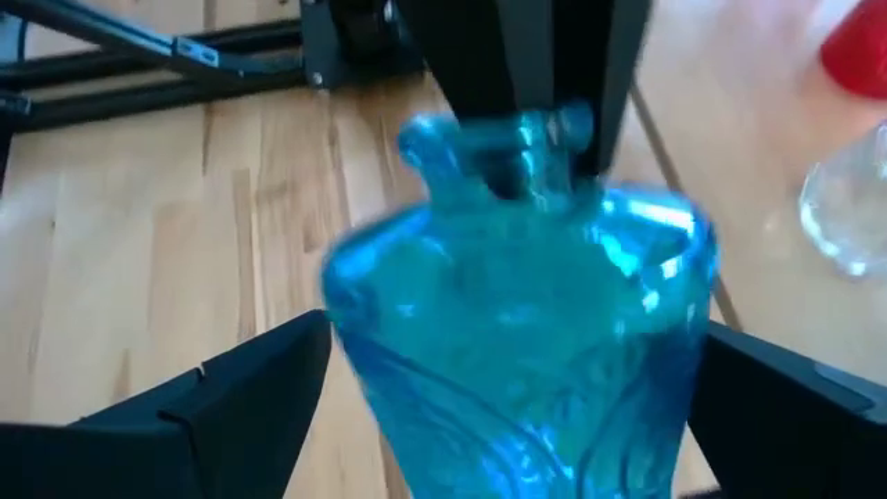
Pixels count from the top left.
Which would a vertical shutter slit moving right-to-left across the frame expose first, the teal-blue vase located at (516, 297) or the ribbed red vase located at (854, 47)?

The ribbed red vase.

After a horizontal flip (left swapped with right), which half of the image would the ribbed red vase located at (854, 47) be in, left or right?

Left.

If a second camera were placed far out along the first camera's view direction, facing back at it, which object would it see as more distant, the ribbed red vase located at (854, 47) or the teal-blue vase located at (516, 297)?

The teal-blue vase.

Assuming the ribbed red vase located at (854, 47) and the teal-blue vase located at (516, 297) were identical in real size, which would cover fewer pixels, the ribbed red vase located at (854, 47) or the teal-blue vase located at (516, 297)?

The ribbed red vase.

